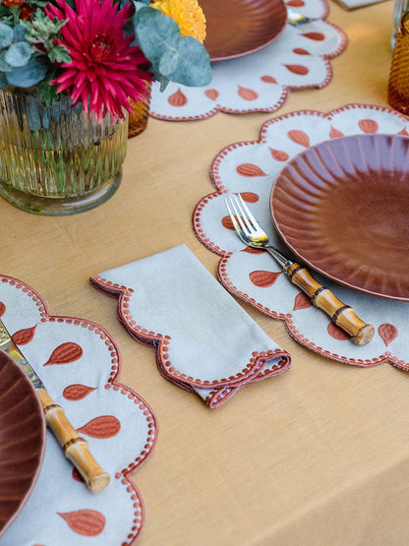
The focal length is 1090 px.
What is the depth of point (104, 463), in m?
0.912
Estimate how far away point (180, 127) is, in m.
1.265
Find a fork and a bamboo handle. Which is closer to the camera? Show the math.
Fork: at (298, 274), depth ≈ 106.3 cm
Bamboo handle: at (73, 444), depth ≈ 90.5 cm
Comparison: 90.5 < 106.3
Answer: bamboo handle
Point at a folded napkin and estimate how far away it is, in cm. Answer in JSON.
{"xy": [192, 326], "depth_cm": 101.8}
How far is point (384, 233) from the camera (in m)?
1.113
